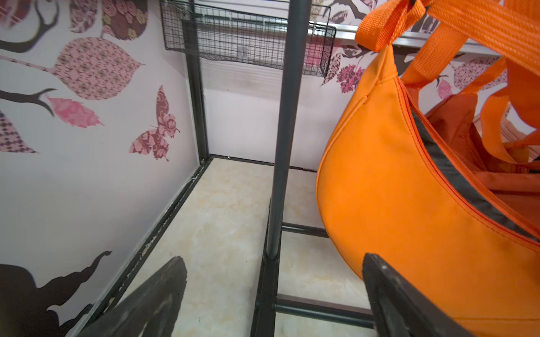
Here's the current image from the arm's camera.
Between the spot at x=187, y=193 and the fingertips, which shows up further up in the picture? The spot at x=187, y=193 is further up in the picture.
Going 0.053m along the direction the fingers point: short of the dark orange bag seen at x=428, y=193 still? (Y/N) Y
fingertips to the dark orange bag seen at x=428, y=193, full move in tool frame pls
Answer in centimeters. You'd move 17.4cm to the right, 3.6cm down and 10.9cm forward.
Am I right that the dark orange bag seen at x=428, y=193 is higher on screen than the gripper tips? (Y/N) Y.
